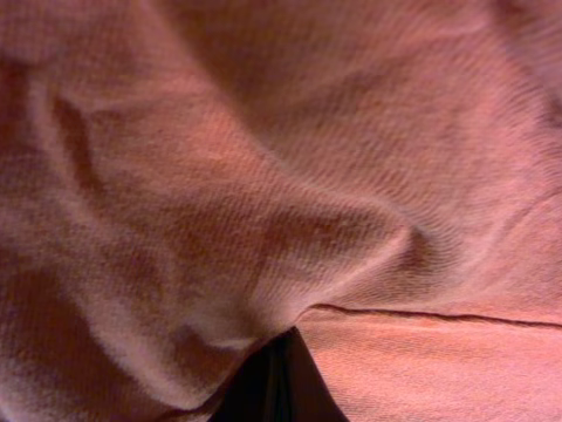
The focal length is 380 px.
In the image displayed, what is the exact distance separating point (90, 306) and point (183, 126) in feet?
0.140

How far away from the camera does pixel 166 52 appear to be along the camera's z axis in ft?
0.190

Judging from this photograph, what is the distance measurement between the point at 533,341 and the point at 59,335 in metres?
0.120

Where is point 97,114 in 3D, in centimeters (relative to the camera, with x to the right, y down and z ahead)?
(-3.0, -1.6, 6.3)

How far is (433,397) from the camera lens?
115mm

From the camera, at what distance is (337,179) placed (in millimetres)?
70

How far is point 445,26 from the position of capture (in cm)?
5.9

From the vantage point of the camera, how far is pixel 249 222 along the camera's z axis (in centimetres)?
7.2

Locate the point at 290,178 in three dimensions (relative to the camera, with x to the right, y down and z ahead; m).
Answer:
(0.002, -0.006, 0.070)

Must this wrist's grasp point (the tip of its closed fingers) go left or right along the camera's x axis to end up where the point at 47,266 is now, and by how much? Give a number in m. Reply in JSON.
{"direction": "left", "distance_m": 0.043}

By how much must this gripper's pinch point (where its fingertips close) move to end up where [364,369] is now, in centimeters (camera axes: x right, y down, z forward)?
(2.4, 0.9, 0.8)

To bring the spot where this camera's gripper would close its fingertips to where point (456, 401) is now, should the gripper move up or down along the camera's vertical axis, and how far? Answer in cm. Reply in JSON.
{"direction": "down", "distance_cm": 2.5}

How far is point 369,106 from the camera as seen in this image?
0.063m

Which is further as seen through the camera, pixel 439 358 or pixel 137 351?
pixel 439 358

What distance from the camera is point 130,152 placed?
0.065 m

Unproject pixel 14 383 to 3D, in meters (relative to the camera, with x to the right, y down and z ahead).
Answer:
(-0.057, 0.037, 0.081)

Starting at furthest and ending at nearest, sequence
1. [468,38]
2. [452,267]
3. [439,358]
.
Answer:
[439,358]
[452,267]
[468,38]

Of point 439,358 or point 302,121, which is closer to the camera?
point 302,121

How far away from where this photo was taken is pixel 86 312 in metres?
0.078

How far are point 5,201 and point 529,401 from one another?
0.506 feet

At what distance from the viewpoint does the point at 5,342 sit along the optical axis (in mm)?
76

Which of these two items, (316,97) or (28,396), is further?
(28,396)

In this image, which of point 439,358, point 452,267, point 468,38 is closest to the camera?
point 468,38

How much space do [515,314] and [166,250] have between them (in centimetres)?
8.7

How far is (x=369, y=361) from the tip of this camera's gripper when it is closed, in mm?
26
